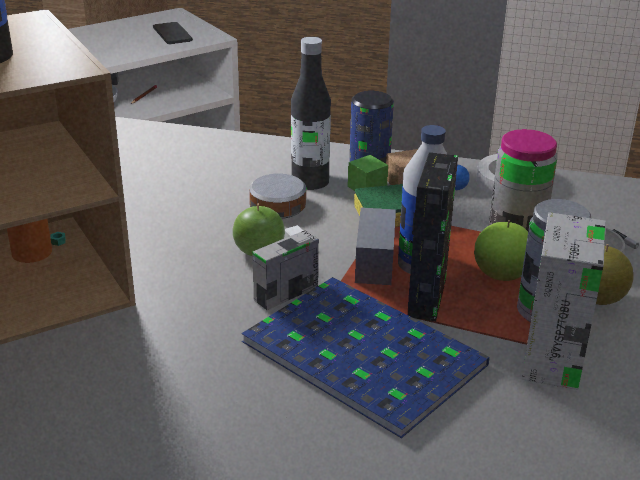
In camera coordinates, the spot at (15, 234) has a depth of 1.25 meters.
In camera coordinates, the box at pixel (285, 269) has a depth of 1.18 meters.
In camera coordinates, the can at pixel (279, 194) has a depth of 1.38 meters.
